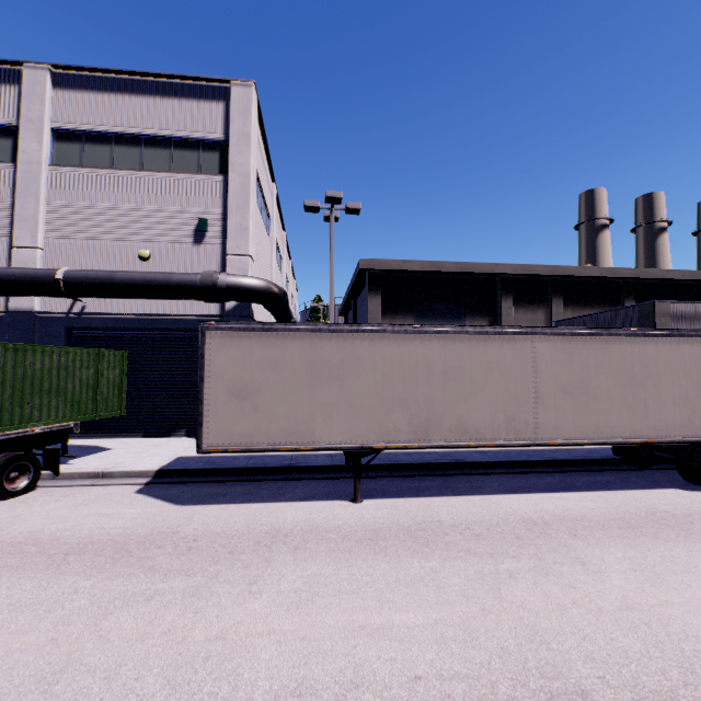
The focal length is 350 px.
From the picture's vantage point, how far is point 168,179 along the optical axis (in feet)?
47.5

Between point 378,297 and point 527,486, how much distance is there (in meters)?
17.9

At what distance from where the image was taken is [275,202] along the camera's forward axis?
23141 mm

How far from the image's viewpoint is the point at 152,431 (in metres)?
14.1

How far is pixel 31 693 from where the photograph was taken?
323 centimetres

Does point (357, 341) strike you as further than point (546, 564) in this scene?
Yes

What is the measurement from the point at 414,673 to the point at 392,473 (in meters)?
6.51

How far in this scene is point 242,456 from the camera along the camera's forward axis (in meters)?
11.1

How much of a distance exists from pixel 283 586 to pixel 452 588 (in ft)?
7.67

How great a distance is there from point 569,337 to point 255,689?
8.82 meters

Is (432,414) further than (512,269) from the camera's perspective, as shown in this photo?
No

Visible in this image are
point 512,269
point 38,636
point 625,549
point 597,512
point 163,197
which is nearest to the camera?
point 38,636

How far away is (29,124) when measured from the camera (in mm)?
13828

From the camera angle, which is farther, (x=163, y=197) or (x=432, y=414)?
(x=163, y=197)

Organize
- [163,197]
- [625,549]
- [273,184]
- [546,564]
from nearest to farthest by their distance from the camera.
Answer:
[546,564] < [625,549] < [163,197] < [273,184]

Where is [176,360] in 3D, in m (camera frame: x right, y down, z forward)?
(-7.12, 0.43, 14.37)

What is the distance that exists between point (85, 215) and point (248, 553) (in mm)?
15025

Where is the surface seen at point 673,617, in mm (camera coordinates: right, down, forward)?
(3922, 3243, 4262)

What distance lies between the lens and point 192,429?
14.3 metres

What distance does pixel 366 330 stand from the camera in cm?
799

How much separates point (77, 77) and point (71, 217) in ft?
19.3

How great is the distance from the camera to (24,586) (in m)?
4.83

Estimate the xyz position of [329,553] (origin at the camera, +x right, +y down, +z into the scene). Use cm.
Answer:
(-35, 332, 572)
